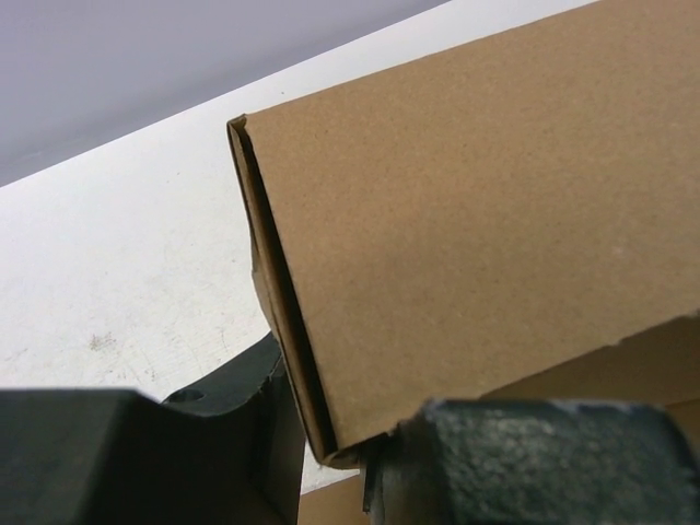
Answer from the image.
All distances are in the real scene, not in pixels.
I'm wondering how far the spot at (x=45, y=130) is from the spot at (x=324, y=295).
533mm.
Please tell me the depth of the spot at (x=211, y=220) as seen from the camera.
359mm.
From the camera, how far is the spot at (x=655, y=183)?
73mm.
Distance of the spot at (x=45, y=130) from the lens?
463mm.
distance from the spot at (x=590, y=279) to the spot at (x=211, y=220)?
331mm.
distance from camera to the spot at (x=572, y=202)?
73mm.
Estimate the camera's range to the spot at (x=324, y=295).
70mm.
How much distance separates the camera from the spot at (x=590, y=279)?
67mm.
